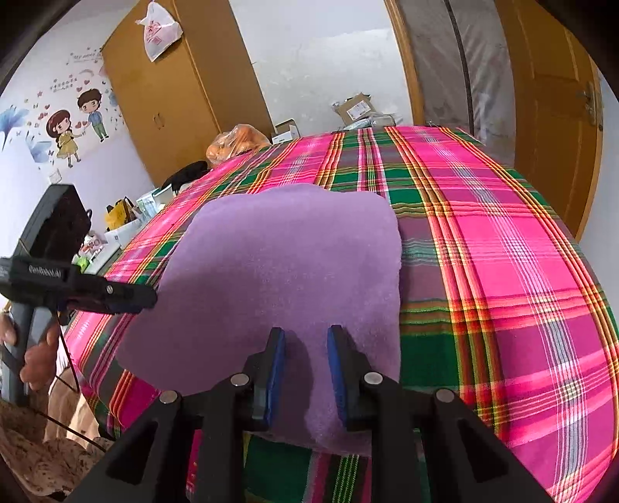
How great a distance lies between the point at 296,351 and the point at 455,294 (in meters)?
0.114

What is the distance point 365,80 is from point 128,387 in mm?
1622

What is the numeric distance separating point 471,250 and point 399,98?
55.69 inches

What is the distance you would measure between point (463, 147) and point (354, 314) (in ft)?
1.423

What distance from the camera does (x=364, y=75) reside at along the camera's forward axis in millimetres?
1026

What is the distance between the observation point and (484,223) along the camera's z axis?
0.181 metres

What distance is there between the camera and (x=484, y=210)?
194mm

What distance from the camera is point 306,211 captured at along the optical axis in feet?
0.674

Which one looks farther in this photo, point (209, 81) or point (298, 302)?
point (209, 81)

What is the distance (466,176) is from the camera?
0.839 ft

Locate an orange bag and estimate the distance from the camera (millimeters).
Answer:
[235, 141], 880 millimeters

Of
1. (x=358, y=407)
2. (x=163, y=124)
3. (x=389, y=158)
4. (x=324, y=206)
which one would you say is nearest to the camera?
(x=358, y=407)

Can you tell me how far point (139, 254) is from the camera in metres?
0.358

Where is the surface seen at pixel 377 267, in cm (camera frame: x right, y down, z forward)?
(4.8, -0.2, 15.5)

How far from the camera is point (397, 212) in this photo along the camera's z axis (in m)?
0.228

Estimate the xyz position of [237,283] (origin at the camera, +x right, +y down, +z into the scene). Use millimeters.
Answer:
(-51, 9, 171)

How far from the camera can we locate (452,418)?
0.174ft

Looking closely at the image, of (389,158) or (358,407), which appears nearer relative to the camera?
(358,407)

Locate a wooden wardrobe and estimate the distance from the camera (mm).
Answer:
(166,100), 917 mm

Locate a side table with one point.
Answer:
[103, 257]
